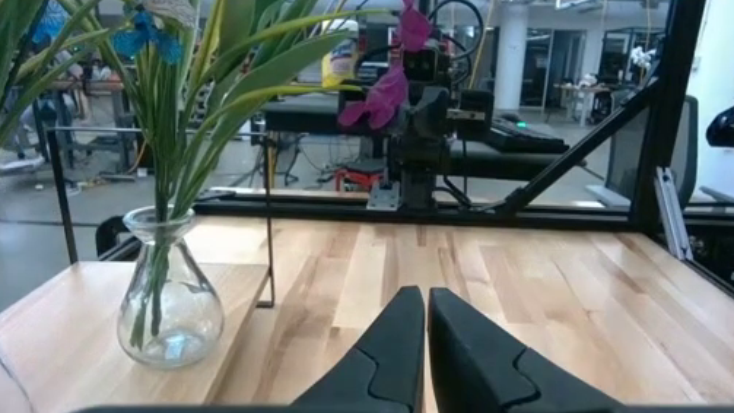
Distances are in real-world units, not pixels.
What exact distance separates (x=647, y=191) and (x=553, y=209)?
139 millimetres

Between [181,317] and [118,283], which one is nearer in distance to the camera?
[181,317]

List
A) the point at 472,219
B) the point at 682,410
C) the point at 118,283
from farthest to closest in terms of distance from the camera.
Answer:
the point at 472,219, the point at 118,283, the point at 682,410

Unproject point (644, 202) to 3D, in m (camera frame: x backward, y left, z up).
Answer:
(-0.715, -0.430, 0.007)

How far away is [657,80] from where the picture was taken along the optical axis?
0.662 metres

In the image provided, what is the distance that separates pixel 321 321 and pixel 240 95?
237 millimetres

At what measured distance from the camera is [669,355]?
1.429ft

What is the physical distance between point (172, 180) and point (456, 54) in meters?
0.384

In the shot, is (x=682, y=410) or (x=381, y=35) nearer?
(x=682, y=410)

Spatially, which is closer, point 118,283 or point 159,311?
point 159,311

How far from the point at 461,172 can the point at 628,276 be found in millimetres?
300

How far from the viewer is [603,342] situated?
456 millimetres

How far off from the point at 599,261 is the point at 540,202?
0.612ft

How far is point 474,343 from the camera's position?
0.074 meters

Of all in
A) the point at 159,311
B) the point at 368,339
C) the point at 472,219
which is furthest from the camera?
the point at 472,219

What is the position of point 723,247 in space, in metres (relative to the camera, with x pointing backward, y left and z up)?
(-0.696, -0.545, -0.062)

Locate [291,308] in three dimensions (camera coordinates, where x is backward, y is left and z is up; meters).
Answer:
(-0.506, 0.081, -0.110)

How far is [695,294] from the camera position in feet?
1.802

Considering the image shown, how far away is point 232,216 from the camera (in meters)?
0.753

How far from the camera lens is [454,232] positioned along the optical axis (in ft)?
2.365

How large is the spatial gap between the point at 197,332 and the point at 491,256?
406 mm

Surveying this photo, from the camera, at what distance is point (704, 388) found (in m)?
0.391

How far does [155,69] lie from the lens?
337 mm
